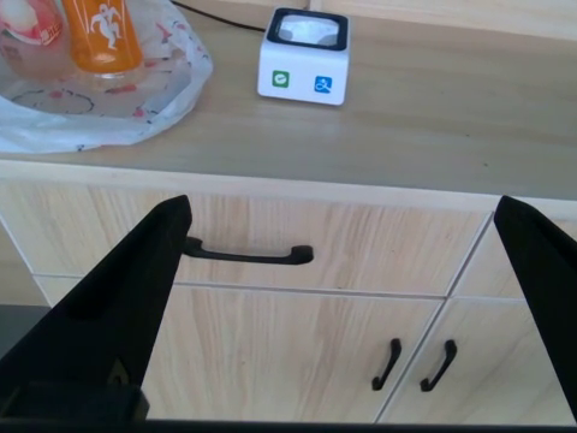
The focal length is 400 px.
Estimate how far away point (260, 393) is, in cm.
60.5
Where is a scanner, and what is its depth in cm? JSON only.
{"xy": [307, 54], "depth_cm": 40.2}
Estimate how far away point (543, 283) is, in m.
0.104
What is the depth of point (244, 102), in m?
0.416
